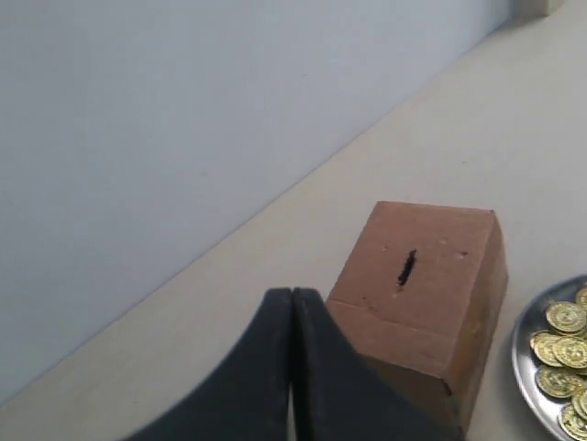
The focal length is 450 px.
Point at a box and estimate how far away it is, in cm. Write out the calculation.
Location: (422, 286)
Endpoints: (335, 283), (495, 327)
Apparent span = √((495 − 335)² + (327 − 283)²) = 166 px
Real span ≈ 17.2 cm
Distance from the camera = focal length × real span / apparent span = 450 × 17.2 / 166 = 46.6 cm
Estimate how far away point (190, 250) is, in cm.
77.3
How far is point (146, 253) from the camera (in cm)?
73.1
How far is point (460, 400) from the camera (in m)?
0.395
